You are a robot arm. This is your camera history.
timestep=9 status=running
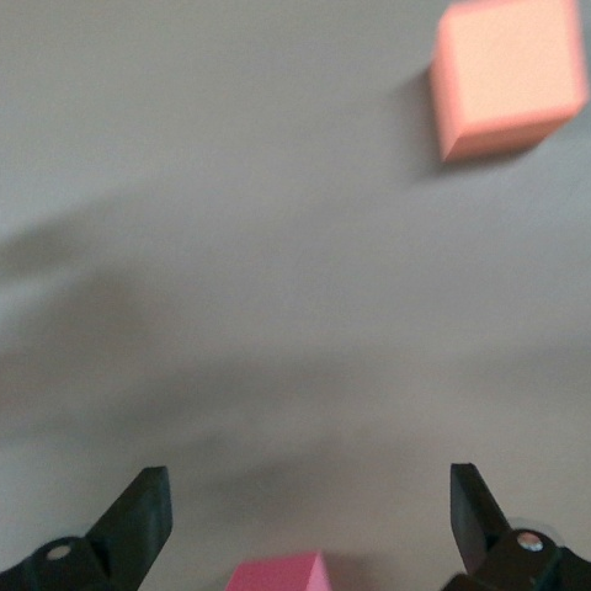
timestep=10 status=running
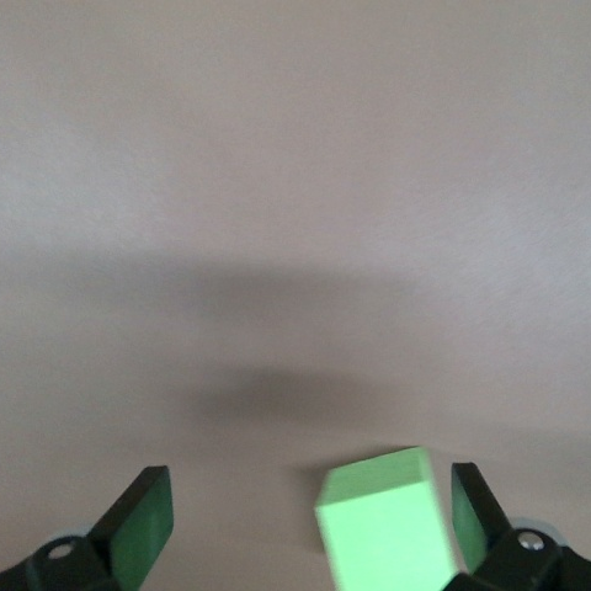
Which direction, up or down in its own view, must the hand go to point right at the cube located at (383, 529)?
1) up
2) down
2
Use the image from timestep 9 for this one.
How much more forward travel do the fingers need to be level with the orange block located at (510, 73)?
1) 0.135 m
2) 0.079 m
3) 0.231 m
2
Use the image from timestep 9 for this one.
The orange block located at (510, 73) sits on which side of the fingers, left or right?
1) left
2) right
2
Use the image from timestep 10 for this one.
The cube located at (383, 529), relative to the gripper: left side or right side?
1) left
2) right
2
